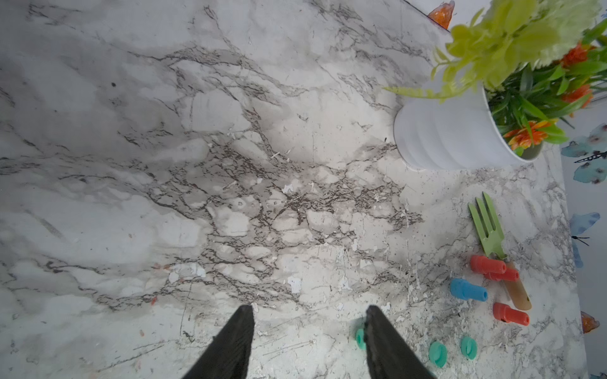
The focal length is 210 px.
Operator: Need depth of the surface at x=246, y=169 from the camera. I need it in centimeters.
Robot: Estimated at 20.5 cm.
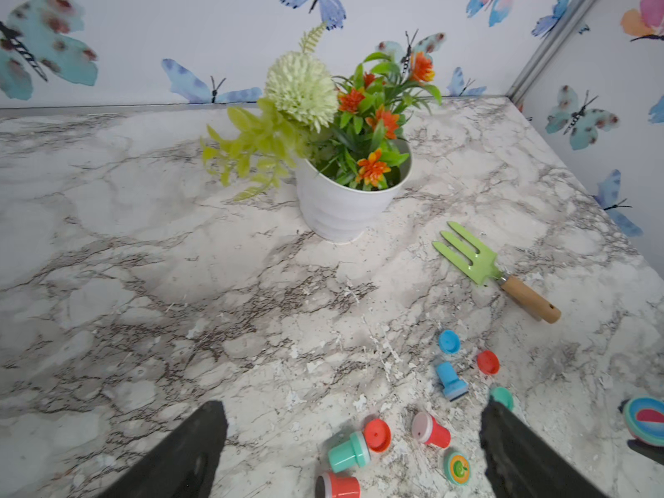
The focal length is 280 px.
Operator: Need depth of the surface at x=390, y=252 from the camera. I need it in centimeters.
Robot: Estimated at 37.7 cm.
